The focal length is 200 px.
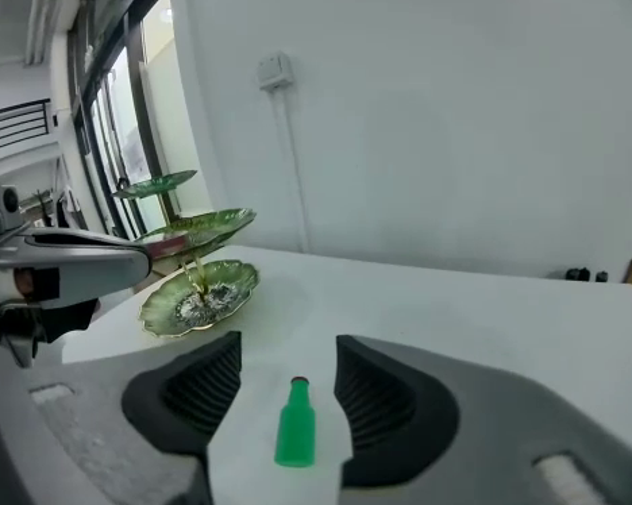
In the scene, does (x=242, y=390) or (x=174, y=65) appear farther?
(x=174, y=65)

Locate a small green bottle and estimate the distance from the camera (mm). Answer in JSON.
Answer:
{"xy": [296, 424], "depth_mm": 161}

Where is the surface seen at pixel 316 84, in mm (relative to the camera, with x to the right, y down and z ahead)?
(15, -413, 413)

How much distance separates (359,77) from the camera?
1.231 feet

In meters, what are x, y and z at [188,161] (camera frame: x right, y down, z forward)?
(-0.825, -0.597, 1.093)

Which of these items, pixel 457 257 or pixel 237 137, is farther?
pixel 237 137

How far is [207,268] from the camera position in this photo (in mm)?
447

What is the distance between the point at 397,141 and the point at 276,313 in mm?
448

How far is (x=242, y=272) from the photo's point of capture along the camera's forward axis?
424 millimetres

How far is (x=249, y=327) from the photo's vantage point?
0.325 meters

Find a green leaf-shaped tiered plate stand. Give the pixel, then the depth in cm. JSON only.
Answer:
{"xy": [196, 286], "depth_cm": 35.9}

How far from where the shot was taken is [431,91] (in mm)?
340

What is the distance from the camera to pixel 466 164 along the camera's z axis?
0.385 m

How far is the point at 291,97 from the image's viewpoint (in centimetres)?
45.0

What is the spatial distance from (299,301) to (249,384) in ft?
0.564

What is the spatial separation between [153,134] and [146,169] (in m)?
0.328

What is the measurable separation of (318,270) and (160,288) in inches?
14.29

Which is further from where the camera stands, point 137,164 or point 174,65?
point 137,164

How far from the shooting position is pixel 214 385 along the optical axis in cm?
8.1
